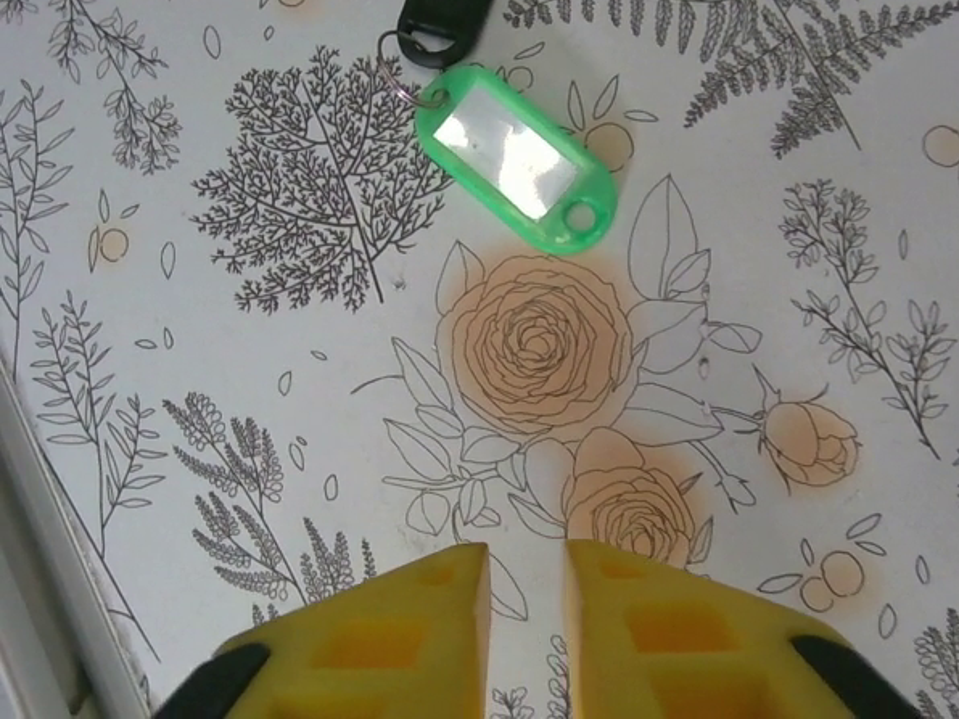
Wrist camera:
<question>Align with the key located at (448, 2): left or right?</question>
<answer>left</answer>
<question>After a 0.041 metres push forward along its pointing axis, is the end effector still shy of the key located at (448, 2)? Reply YES or NO.</question>
<answer>YES</answer>
<question>vertical offset of the key located at (448, 2) from the tool axis in the gripper's own frame in metres? Count down as positive.</question>
<answer>-0.079</answer>
